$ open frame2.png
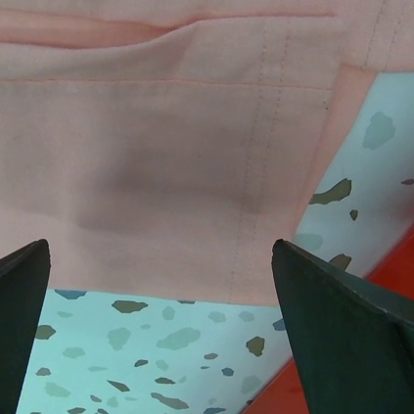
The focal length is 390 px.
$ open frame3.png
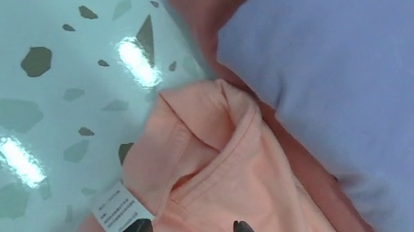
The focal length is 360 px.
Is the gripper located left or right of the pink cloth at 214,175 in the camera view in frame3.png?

Left

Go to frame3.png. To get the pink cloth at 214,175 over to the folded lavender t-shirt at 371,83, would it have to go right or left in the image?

Right

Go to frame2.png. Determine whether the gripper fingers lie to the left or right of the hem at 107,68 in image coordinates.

Right

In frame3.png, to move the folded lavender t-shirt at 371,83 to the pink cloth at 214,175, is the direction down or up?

Down

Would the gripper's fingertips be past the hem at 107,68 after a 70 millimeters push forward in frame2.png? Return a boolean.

True

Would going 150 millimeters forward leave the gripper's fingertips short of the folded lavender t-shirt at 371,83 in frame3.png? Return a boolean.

False

